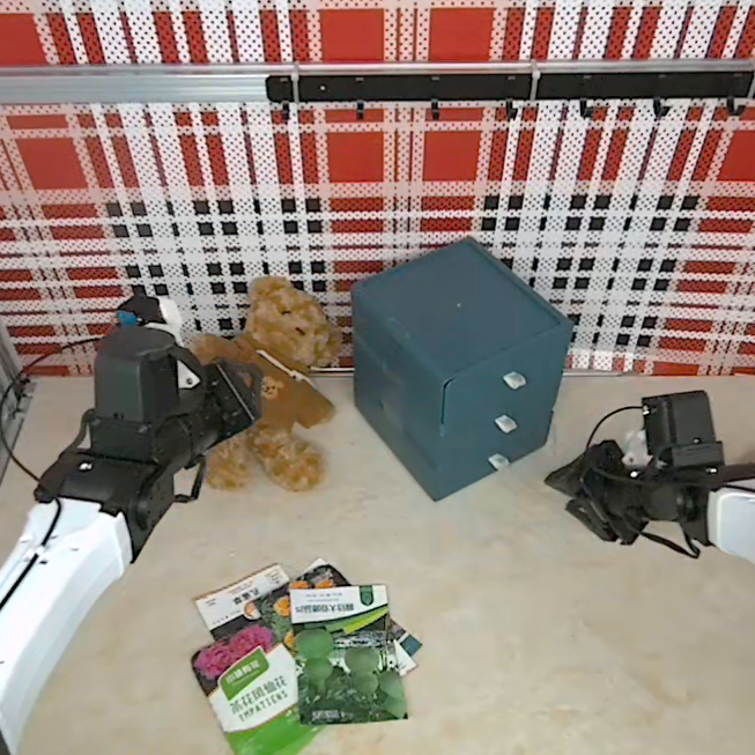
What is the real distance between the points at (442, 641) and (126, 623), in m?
0.368
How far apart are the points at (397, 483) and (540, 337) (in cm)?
27.1
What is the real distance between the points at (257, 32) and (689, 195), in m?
0.559
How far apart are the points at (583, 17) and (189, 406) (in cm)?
58.6
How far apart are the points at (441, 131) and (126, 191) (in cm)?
39.2
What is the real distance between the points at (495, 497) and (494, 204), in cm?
37.8
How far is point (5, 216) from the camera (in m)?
1.075
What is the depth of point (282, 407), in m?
1.145
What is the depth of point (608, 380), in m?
1.259
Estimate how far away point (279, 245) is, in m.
1.124
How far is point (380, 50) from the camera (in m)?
0.910
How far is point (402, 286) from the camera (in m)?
1.039
